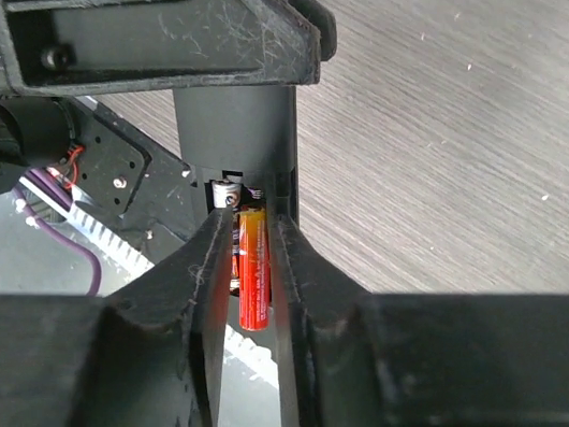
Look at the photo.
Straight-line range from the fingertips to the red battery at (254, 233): 0.8 centimeters.
